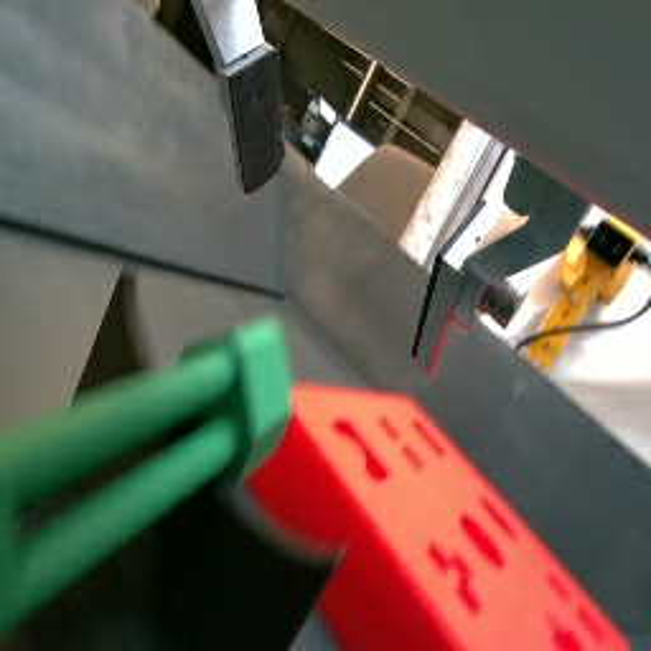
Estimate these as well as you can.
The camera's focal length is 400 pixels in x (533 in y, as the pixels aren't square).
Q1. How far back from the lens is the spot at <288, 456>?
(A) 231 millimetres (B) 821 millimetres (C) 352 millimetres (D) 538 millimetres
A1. (A)

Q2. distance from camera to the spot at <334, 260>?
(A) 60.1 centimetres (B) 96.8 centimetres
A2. (A)

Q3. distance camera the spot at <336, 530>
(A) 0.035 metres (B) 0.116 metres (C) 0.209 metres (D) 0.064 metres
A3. (C)

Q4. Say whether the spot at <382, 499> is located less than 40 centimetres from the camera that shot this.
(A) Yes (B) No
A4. (A)

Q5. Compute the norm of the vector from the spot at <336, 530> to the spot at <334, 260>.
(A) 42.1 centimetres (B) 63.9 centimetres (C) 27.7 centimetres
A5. (A)

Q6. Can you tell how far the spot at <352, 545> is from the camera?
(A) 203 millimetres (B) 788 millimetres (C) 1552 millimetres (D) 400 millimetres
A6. (A)

